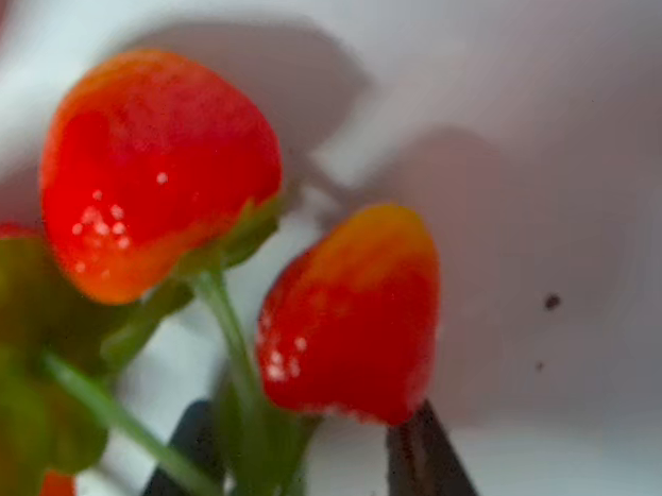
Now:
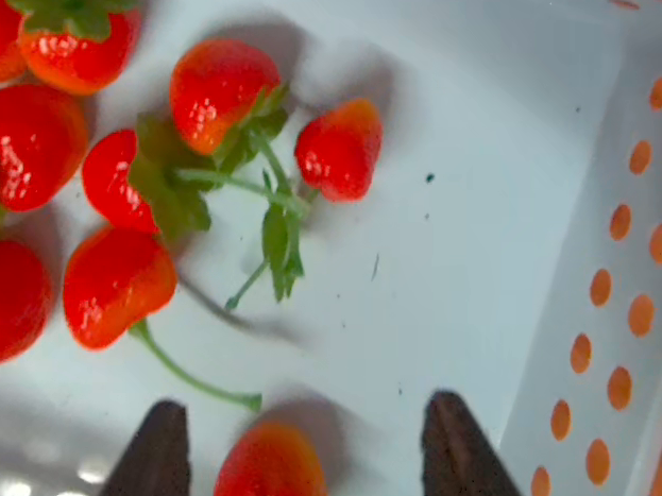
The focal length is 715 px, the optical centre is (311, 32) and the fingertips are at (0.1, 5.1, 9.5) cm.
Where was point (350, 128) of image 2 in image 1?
[384, 281]
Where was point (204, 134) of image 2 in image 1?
[103, 271]
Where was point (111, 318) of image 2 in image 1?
out of view
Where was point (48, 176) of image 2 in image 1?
out of view
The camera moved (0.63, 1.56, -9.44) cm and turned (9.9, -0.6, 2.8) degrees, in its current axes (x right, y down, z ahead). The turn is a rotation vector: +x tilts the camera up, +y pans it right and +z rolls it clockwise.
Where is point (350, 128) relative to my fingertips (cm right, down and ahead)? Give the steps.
Match in image 1: (384, 281)
Lens distortion: small
Corrected for the turn = (384, 281) rotated by (-9.9, 0.6, -2.8) degrees = (414, 426)
Shift in y = 426 - 128 = 298 px
Pixels from centre = 426 - 32 = 394 px
Depth = (focal length * move down - pixels from centre * move ahead) / shift = (715 * 1.56 - 394 * (-9.44)) / 298 = (1115.4 - (-3719.36)) / 298 = 4834.76 / 298 = 16.2 cm
Right of the camera: about 0.9 cm
Down from the camera: about 2.0 cm
Offset = (right, down, depth) - fingertips = (0.9, 2.0, 16.2) - (0.1, 5.1, 9.5) = (0.8, -3.1, 6.7) cm
Between the fingers? no
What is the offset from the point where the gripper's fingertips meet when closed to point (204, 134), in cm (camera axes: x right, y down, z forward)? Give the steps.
Match in image 1: (103, 271)
Lens distortion: small
Corrected for the turn = (103, 271) rotated by (-9.9, 0.6, -2.8) degrees = (111, 428)
Shift in y = 428 - 134 = 294 px
Pixels from centre = 428 - 32 = 396 px
Depth = (focal length * move down - pixels from centre * move ahead) / shift = (715 * 1.56 - 396 * (-9.44)) / 294 = (1115.4 - (-3738.24)) / 294 = 4853.64 / 294 = 16.5 cm
Right of the camera: about -2.5 cm
Down from the camera: about 2.2 cm
Offset = (right, down, depth) - fingertips = (-2.5, 2.2, 16.5) - (0.1, 5.1, 9.5) = (-2.6, -2.9, 7.0) cm
Between the fingers? no
